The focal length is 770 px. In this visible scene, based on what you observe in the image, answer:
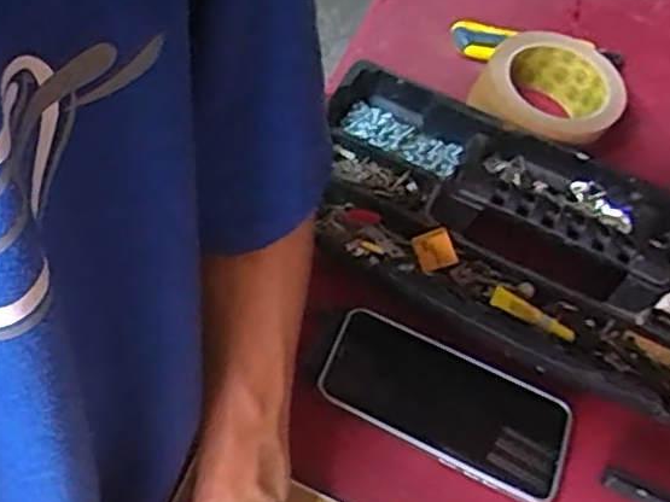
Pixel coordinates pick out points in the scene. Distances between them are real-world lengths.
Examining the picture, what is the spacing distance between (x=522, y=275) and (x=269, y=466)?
0.266m

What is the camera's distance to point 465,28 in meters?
0.717

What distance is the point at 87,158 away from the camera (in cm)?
21.9

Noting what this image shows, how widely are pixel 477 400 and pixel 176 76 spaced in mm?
393

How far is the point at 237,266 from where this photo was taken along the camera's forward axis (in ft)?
1.212

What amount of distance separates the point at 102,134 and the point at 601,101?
54.0 centimetres

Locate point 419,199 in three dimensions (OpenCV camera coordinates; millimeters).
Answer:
(57, -38, 601)

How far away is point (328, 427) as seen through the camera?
1.638 ft

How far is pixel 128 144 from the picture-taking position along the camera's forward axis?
23.2 cm

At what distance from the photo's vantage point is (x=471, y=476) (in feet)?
1.706

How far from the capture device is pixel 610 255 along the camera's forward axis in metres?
0.563

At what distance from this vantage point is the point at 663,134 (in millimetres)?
741

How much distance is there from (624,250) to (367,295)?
0.169 meters

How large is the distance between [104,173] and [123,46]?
0.043 m

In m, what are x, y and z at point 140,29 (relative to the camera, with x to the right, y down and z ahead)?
(-0.054, -0.061, 0.206)

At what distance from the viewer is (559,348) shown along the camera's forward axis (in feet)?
1.842

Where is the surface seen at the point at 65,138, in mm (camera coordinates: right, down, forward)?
(-77, -32, 208)

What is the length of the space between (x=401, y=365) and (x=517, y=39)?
30.9cm
